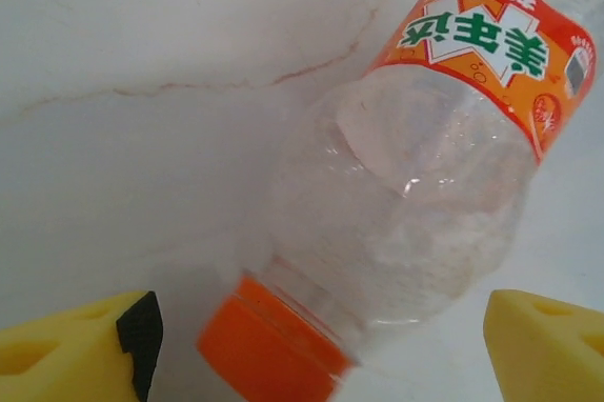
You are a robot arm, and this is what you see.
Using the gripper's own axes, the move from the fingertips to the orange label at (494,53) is 3.9 centimeters to the right, 5.3 centimeters up and 2.6 centimeters forward.
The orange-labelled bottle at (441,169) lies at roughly 8.5 centimeters from the camera.
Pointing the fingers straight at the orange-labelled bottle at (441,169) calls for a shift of 2.4 centimeters to the right and 3.3 centimeters up.
